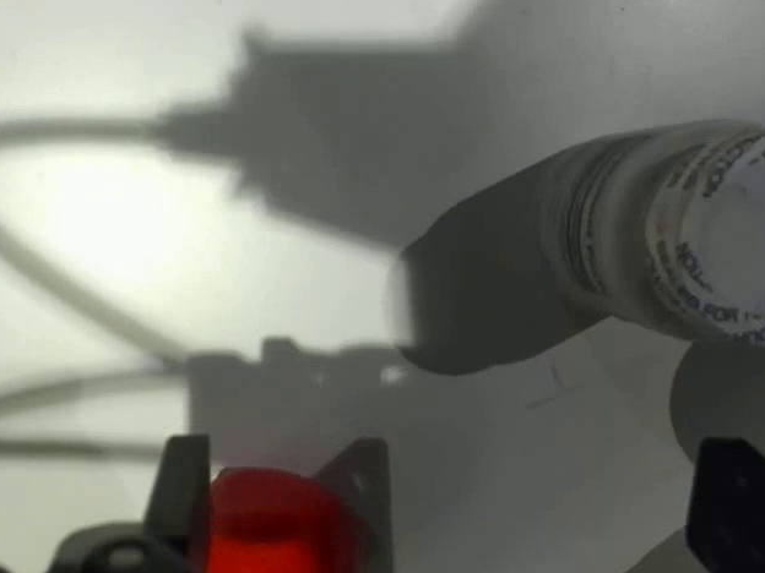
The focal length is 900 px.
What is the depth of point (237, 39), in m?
0.237
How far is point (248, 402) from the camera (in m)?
0.253
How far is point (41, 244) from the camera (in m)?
0.245
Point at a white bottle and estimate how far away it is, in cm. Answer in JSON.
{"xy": [714, 218], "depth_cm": 15.7}
